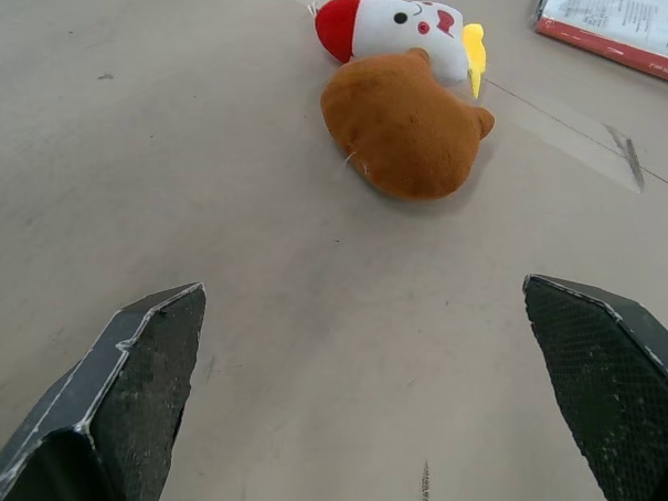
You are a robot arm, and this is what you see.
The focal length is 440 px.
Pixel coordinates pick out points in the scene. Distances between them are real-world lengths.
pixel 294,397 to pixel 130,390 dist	0.126m
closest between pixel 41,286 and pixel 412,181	pixel 41,286
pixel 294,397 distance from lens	0.183m
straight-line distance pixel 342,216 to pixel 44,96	0.198m
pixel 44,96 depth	0.260m
